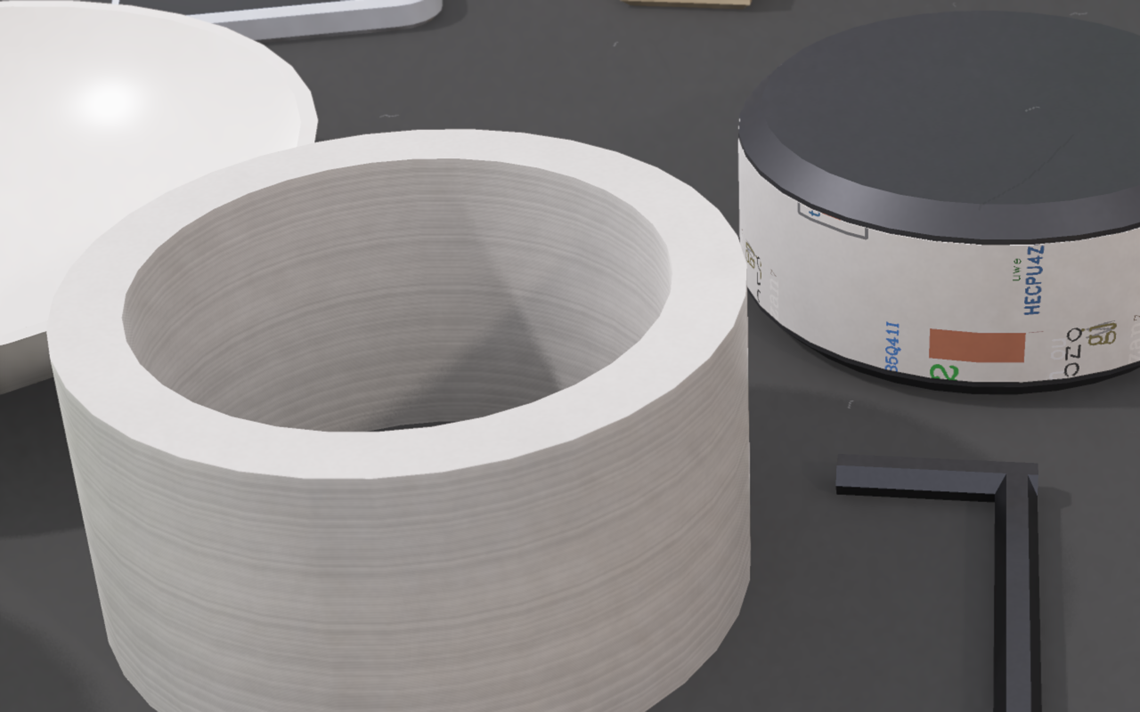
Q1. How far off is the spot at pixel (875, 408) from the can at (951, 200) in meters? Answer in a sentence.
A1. A straight line from the can at (951, 200) to the spot at pixel (875, 408) would be 0.037 metres long.

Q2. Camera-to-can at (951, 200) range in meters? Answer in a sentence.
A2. The image puts the can at (951, 200) at a depth of 0.347 metres.

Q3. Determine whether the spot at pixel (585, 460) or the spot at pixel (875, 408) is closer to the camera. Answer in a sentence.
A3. In the comparison between the spot at pixel (585, 460) and the spot at pixel (875, 408), the closer to the camera is the spot at pixel (585, 460).

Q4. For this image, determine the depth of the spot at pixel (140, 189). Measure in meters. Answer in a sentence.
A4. In this image, the depth of the spot at pixel (140, 189) is roughly 0.430 metres.

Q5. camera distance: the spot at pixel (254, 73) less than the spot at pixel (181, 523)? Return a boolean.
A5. False

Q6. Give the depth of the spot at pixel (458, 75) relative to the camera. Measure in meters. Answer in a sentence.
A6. Relative to the camera, the spot at pixel (458, 75) sits at a depth of 0.483 metres.

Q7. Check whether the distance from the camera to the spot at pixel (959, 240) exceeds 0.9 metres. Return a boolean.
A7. False

